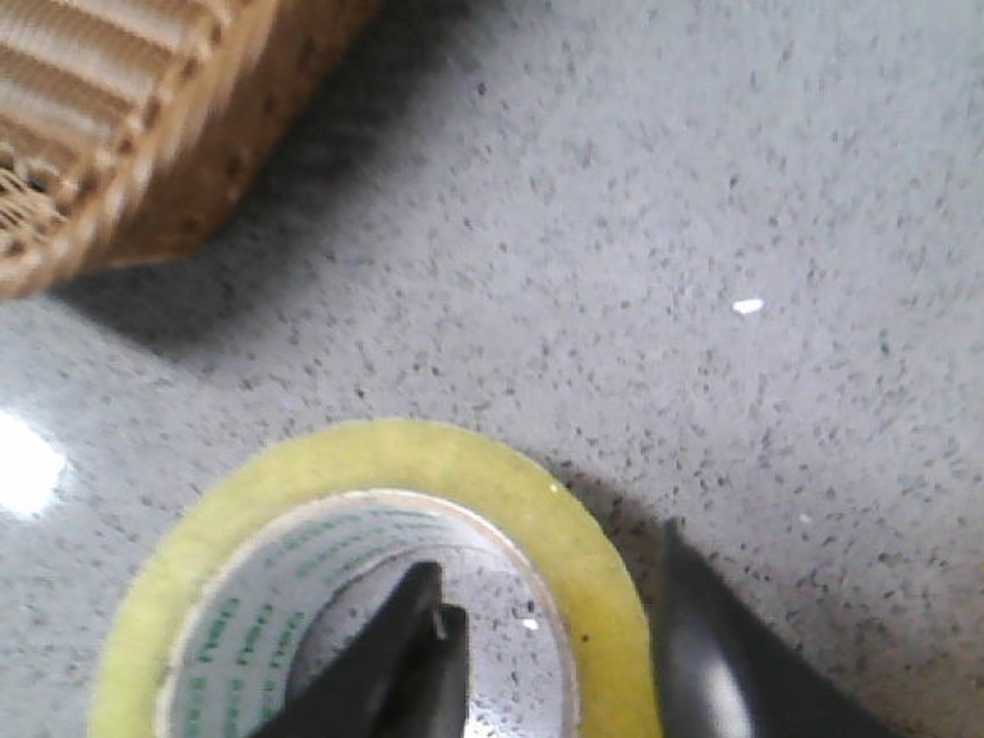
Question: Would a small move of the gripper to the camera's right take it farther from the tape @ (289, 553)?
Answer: yes

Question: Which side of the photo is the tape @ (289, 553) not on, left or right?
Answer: right

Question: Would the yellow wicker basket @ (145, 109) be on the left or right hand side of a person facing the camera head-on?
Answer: right

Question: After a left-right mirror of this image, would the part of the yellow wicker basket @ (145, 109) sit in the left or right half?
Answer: right

